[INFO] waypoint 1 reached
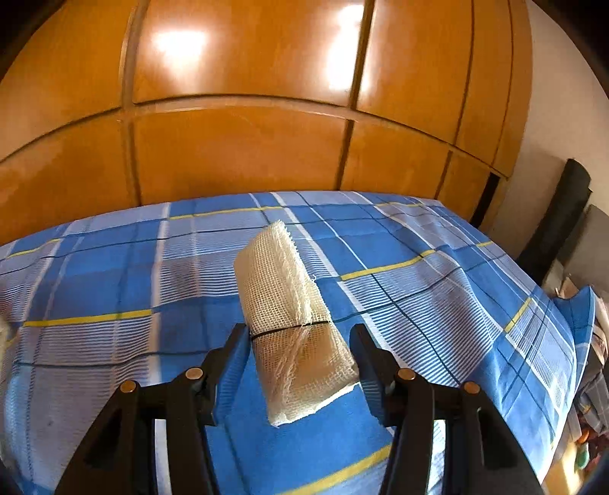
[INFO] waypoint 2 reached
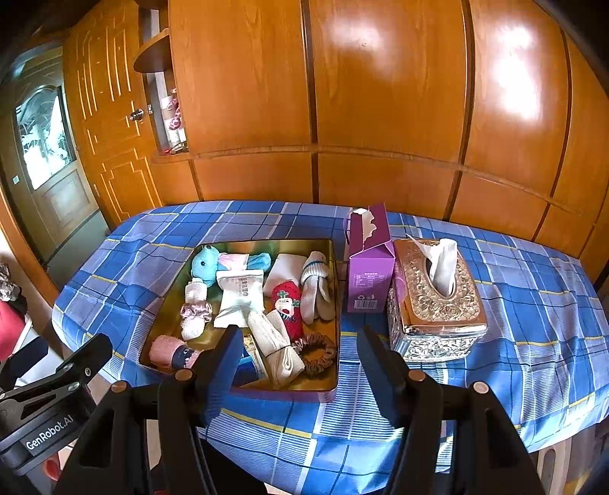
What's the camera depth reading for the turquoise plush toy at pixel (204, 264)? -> 0.398 m.
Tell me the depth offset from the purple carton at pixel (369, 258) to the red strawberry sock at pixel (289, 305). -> 0.064 m.
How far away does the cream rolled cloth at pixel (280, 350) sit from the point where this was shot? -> 0.283 m.
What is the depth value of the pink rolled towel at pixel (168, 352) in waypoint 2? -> 0.274 m.
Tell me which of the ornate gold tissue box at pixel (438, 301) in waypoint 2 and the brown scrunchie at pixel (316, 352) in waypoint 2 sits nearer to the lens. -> The ornate gold tissue box.
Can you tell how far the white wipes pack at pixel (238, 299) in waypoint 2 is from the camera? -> 0.349 m.
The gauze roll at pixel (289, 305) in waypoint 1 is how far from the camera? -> 0.116 m.
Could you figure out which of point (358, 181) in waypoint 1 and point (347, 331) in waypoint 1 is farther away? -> Point (358, 181) in waypoint 1.
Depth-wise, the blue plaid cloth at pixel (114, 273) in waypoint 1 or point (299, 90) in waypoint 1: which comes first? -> The blue plaid cloth at pixel (114, 273) in waypoint 1.
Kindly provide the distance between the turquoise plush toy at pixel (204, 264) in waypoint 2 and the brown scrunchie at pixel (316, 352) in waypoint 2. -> 0.247 m.
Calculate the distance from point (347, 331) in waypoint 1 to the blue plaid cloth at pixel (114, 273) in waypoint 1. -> 0.228 m.
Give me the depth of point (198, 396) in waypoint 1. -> 0.065 m.
